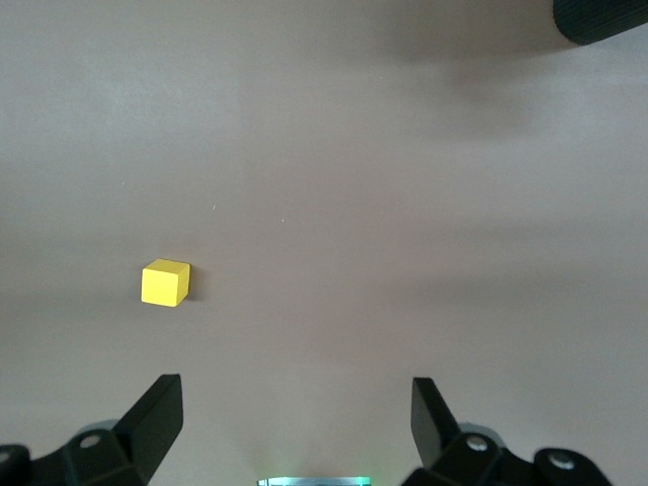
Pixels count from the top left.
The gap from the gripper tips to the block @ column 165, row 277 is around 42 centimeters.
